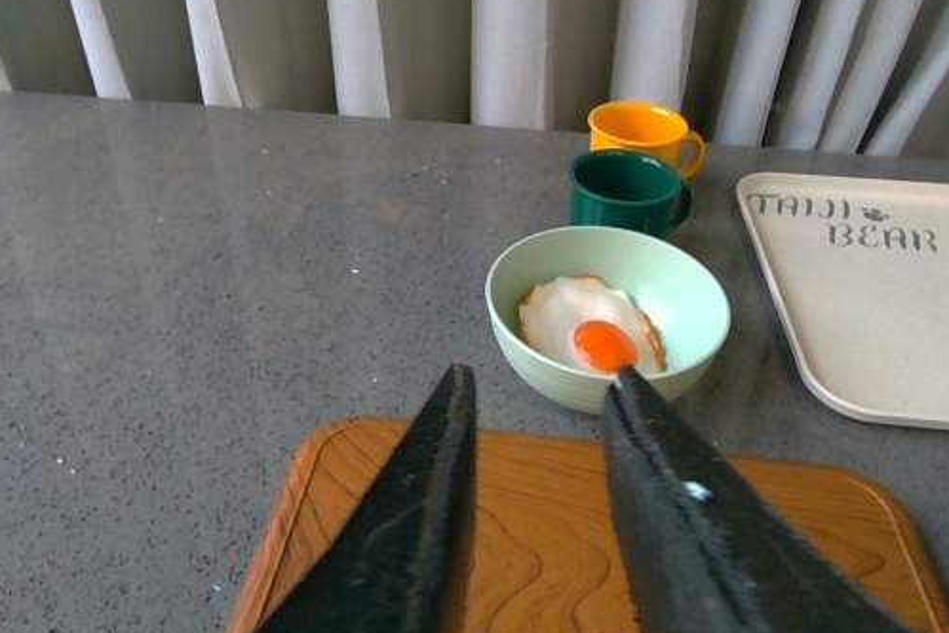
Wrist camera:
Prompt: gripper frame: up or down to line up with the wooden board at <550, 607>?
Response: down

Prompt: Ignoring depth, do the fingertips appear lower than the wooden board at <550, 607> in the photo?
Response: no

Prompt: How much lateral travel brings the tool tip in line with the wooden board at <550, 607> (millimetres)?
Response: right: 25 millimetres

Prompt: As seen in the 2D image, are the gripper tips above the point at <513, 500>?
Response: yes

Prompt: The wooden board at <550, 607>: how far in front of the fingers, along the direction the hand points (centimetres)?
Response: about 10.9 centimetres

